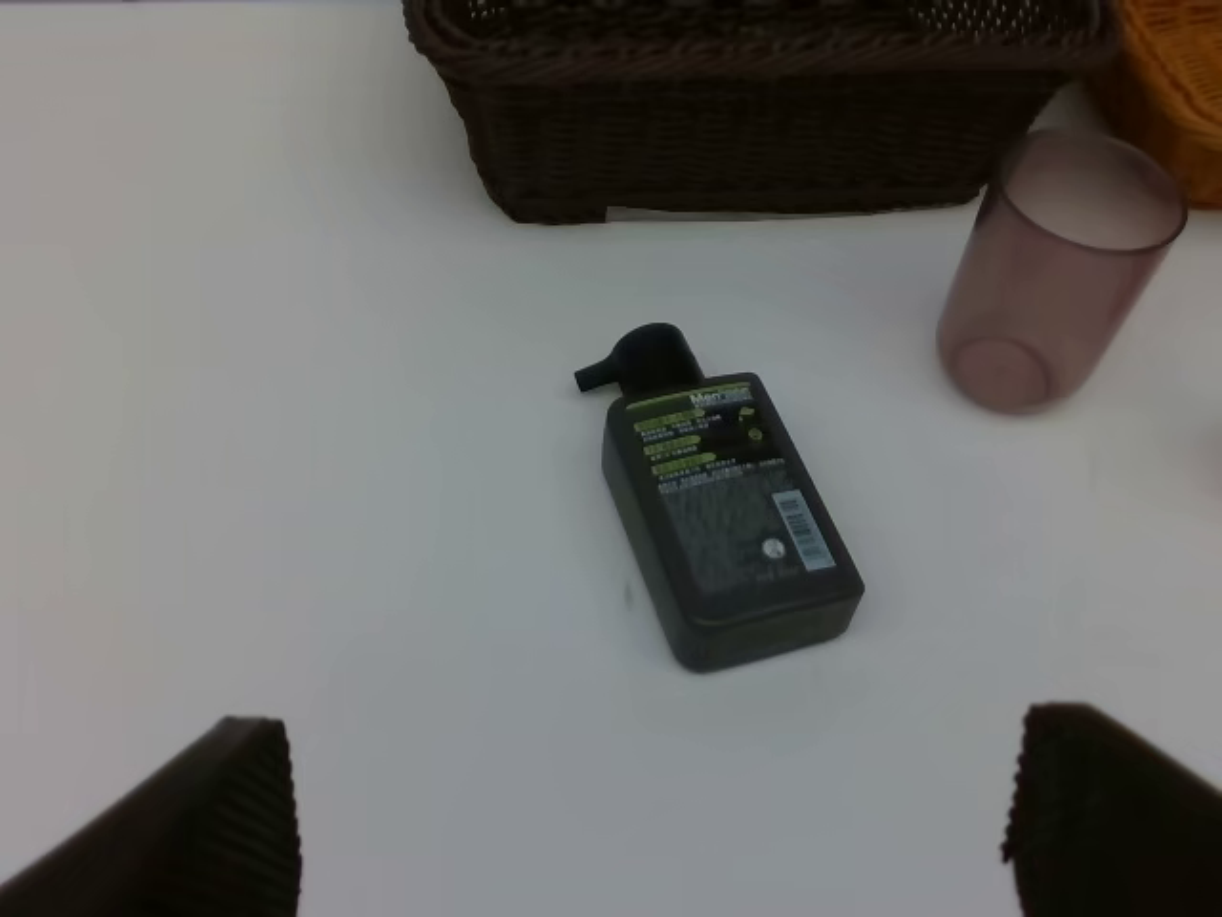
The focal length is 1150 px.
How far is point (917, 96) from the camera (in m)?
0.48
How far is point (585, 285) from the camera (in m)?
0.51
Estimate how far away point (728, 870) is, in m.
0.36
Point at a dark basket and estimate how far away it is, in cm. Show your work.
Position in the image: (764, 115)
Endpoints: (457, 112), (1039, 112)
Size in the image = 1039 - 457 = 582 px
Real size ≈ 24.7 cm
Depth = focal length · real size / size in the image = 1150 · 24.7 / 582 = 48.8 cm
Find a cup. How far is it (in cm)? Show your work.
Position in the image: (1056, 270)
Endpoints: (965, 398), (1126, 143)
Size in the image = √((1126 - 965)² + (398 - 143)²) = 302 px
Real size ≈ 11.3 cm
Depth = focal length · real size / size in the image = 1150 · 11.3 / 302 = 43.0 cm
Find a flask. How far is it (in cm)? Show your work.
Position in the image: (726, 511)
Endpoints: (623, 528), (799, 458)
Size in the image = √((799 - 623)² + (528 - 458)²) = 189 px
Real size ≈ 6.8 cm
Depth = focal length · real size / size in the image = 1150 · 6.8 / 189 = 41.4 cm
